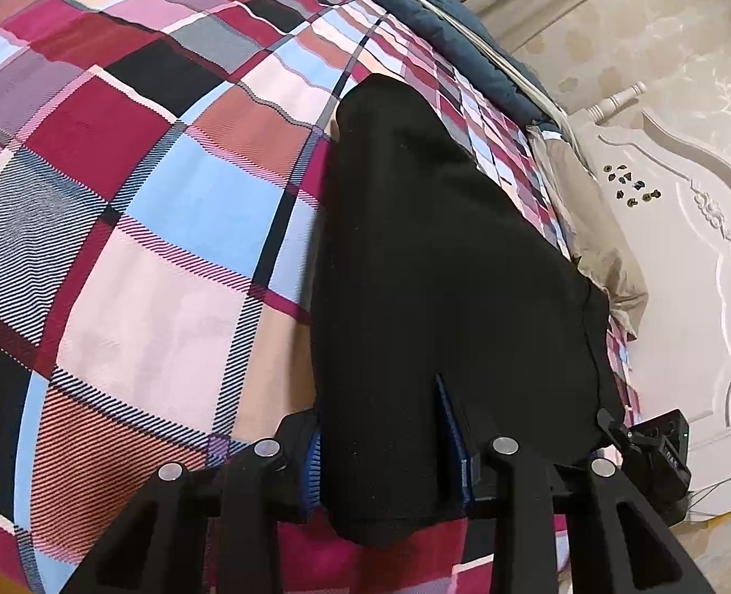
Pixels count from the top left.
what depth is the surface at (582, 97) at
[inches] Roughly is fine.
I'd estimate 43 in.
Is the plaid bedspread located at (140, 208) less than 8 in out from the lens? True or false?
True
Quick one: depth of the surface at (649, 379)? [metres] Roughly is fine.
Somewhere near 0.60 m.
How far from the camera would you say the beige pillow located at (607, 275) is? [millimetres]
553 mm, roughly.
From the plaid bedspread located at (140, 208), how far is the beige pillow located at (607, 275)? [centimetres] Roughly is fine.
Around 74 cm, point to point.
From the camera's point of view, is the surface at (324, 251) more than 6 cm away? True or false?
True
